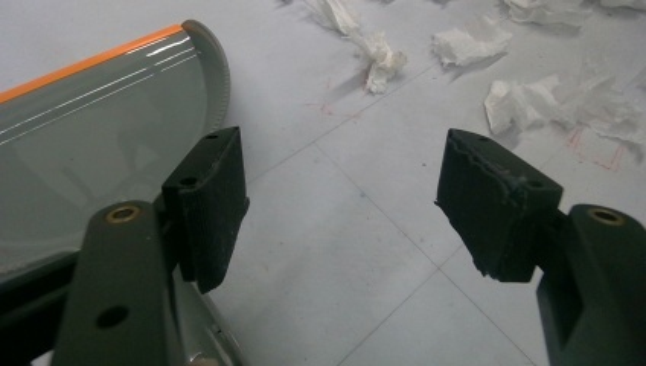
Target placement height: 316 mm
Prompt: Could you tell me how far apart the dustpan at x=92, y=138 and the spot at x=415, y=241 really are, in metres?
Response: 0.185

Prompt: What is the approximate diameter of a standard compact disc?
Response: About 12 centimetres

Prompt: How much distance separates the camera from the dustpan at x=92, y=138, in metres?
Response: 0.186

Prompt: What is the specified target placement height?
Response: 316 mm

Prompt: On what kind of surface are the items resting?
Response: A pale, flat surface with thin lines

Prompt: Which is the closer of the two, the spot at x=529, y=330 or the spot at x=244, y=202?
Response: spot at x=244, y=202

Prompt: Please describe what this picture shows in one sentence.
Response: A dark two-jawed gripper is open above a pale surface, with a grey, orange-edged object resembling a dustpan on the left and crumpled white pieces of tissue or paper toward the top.

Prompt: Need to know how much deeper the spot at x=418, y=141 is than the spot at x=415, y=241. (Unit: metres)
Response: 0.031

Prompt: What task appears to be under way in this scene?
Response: The gripper appears to be engaged in cleaning up crumpled white scraps.

